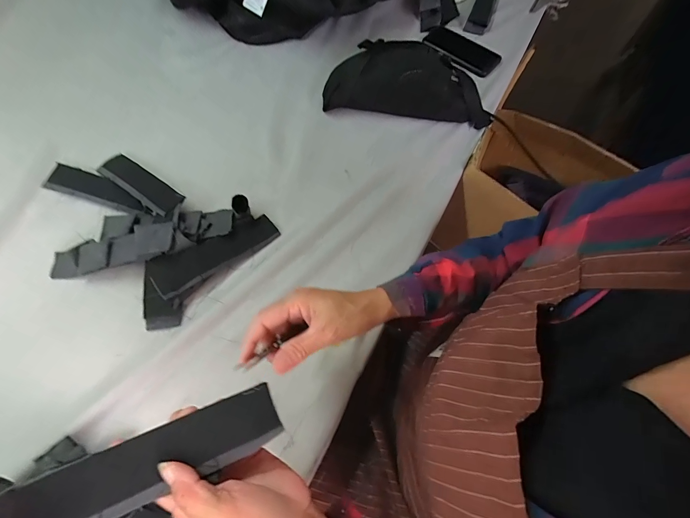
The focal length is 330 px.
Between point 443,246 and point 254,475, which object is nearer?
point 254,475

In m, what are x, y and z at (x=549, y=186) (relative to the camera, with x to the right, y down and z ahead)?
(0.599, -0.211, 0.966)

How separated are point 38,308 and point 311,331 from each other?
0.439m

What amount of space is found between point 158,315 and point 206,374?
10.5 cm

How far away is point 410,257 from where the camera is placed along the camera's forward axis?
1.859 ft

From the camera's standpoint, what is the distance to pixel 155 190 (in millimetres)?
514

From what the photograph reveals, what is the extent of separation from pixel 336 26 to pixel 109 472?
751 millimetres

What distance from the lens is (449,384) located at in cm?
26.8

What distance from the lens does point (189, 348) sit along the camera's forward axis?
448 millimetres

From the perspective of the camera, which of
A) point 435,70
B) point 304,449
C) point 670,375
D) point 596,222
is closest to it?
point 670,375

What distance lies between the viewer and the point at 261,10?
0.643 m

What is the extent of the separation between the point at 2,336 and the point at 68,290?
96 mm

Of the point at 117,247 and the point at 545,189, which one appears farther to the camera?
the point at 545,189

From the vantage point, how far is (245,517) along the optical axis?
0.222 m

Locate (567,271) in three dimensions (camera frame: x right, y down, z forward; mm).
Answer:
(162, 9, 240)

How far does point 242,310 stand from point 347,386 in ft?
0.586

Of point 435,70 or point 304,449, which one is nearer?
point 304,449

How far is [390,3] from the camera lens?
26.06 inches

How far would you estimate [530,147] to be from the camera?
2.881ft

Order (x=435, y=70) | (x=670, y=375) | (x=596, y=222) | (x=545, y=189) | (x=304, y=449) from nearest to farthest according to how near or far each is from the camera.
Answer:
(x=670, y=375) < (x=596, y=222) < (x=304, y=449) < (x=435, y=70) < (x=545, y=189)

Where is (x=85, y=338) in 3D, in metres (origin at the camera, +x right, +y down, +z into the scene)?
(-0.358, 0.110, 0.457)

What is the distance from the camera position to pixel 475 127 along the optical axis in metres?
0.625

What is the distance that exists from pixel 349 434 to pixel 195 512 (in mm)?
329
